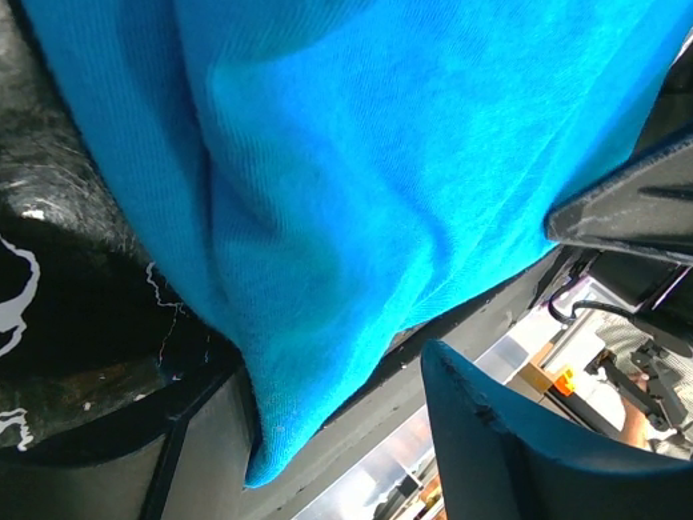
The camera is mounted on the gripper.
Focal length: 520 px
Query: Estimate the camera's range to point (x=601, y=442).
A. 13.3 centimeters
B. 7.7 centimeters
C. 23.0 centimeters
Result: B. 7.7 centimeters
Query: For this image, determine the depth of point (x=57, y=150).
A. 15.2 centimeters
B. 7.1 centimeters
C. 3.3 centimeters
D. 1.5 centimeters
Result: B. 7.1 centimeters
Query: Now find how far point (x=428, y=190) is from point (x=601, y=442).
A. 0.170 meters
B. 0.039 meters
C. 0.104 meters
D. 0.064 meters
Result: D. 0.064 meters
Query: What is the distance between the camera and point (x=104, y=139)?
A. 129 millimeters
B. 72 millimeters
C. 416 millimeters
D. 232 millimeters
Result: B. 72 millimeters
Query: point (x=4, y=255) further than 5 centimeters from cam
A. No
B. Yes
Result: B. Yes
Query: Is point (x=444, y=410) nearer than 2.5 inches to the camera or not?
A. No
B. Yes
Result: A. No
